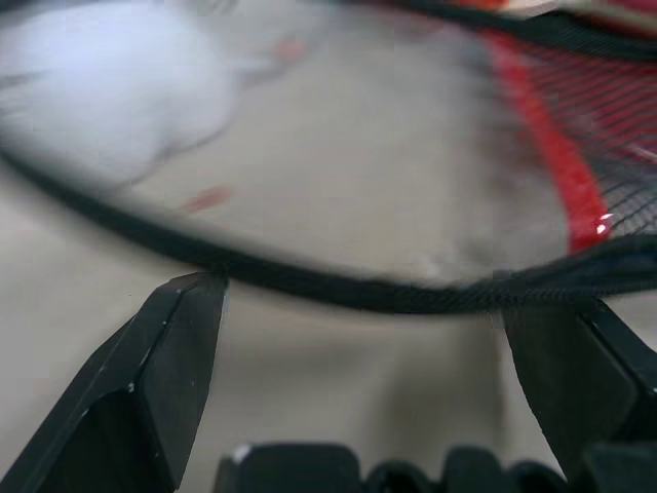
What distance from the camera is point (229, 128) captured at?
0.512 feet

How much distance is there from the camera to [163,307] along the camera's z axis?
0.07m

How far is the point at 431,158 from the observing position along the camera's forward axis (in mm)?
148

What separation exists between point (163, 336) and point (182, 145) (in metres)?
0.10

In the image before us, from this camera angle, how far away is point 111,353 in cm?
6.2

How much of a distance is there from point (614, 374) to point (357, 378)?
0.05 m

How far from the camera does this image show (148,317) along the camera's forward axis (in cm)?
6.8

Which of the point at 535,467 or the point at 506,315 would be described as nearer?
the point at 535,467

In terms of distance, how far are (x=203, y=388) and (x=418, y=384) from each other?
51mm

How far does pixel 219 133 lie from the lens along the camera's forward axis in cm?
15.4

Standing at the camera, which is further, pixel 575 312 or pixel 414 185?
pixel 414 185

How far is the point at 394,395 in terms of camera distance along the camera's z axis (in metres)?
0.10

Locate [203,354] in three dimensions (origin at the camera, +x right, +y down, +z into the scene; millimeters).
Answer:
(-25, 21, 80)

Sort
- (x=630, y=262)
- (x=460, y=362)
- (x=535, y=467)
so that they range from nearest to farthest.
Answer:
1. (x=535, y=467)
2. (x=630, y=262)
3. (x=460, y=362)

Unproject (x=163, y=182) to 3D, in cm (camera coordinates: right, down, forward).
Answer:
(-5.7, -2.3, 13.7)

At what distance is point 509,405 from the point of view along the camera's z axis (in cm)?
9.7

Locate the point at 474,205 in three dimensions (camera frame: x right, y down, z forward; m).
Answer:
(0.048, -0.014, 0.132)

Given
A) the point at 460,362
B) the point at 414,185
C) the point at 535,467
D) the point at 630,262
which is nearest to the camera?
the point at 535,467

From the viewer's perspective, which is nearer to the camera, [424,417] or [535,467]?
[535,467]

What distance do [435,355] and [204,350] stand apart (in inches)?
2.22

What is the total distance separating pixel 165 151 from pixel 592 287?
0.14 metres

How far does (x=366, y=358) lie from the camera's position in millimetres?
99
